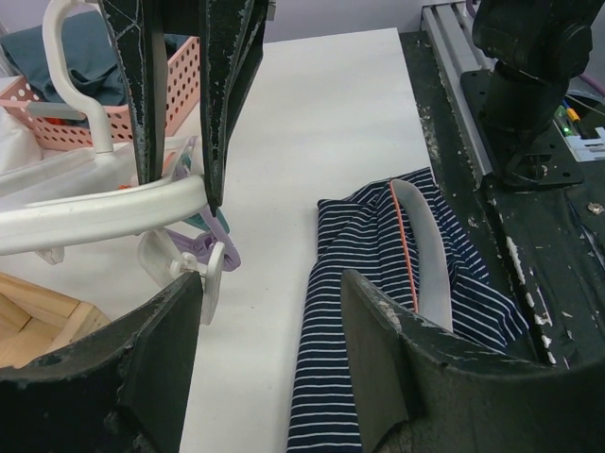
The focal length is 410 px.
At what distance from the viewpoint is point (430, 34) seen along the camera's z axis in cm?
61.8

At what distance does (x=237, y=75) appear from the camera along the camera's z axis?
160mm

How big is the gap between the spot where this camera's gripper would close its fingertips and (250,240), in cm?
25.2

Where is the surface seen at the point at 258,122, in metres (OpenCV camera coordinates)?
(-0.057, -0.133, 0.519)

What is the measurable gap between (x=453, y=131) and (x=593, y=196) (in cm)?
16.1

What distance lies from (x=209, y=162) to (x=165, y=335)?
2.61 inches

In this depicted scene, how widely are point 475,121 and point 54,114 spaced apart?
0.475 metres

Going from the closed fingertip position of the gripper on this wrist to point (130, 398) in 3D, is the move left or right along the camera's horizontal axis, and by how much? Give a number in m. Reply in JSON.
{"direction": "left", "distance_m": 0.020}

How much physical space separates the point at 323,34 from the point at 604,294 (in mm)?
561

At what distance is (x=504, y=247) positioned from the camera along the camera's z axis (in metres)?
0.367

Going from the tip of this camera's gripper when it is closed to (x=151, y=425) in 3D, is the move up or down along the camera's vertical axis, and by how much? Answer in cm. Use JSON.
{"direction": "down", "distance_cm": 2.4}

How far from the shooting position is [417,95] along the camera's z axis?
0.538 meters

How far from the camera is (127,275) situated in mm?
387

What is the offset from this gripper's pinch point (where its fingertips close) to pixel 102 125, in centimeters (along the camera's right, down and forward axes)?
(-12.2, -8.7, 11.7)

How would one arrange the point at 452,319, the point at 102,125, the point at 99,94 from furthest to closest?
the point at 99,94 → the point at 452,319 → the point at 102,125

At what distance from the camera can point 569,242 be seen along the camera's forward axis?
354 millimetres

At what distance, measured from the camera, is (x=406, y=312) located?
0.102 m

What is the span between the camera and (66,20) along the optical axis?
0.529m

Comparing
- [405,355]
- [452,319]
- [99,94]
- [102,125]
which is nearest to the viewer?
[405,355]

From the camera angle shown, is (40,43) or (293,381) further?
(40,43)

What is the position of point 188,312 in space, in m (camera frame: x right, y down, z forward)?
(-0.035, 0.026, 0.122)

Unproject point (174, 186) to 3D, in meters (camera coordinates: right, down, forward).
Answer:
(-0.041, -0.013, 0.130)

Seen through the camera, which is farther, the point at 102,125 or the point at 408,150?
the point at 408,150

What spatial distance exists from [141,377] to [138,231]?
0.183ft

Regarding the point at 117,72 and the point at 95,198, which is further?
the point at 117,72

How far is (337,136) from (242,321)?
0.823 feet

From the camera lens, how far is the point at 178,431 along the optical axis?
0.364 ft
